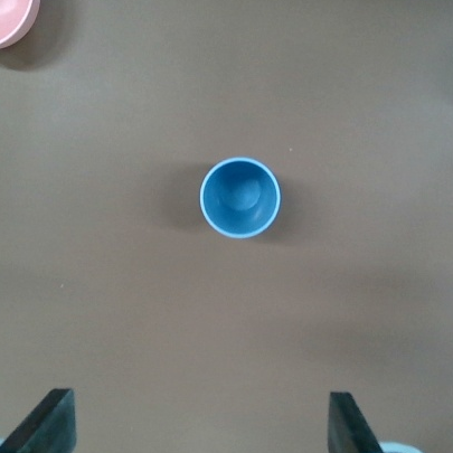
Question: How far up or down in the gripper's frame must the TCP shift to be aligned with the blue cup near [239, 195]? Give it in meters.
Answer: The gripper should go 0.077 m up.

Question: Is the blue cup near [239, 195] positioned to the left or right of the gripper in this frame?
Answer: My answer: right.

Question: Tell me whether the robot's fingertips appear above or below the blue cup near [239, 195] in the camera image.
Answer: The robot's fingertips appear below the blue cup near [239, 195] in the camera image.

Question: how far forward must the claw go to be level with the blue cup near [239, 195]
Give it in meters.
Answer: About 0.375 m.

